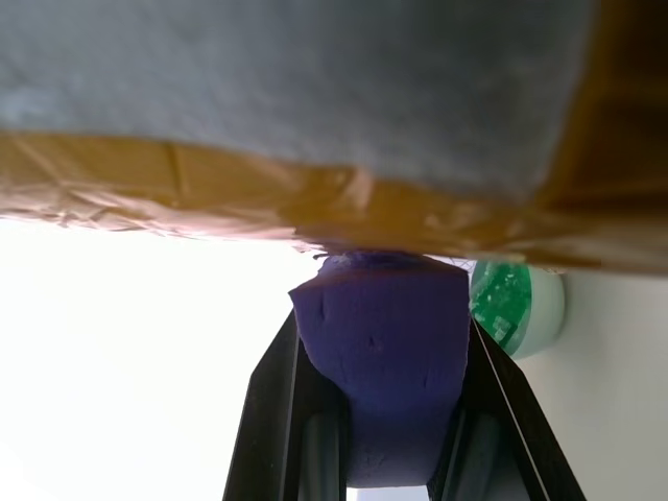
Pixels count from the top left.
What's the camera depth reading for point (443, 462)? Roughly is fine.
~3 inches.
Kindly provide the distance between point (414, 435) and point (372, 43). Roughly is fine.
~2 inches.
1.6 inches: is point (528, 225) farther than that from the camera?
Yes.
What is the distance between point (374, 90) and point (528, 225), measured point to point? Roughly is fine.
~1 inch.
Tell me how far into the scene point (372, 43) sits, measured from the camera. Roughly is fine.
~2 inches.
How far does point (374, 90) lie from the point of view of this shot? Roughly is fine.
~2 inches.
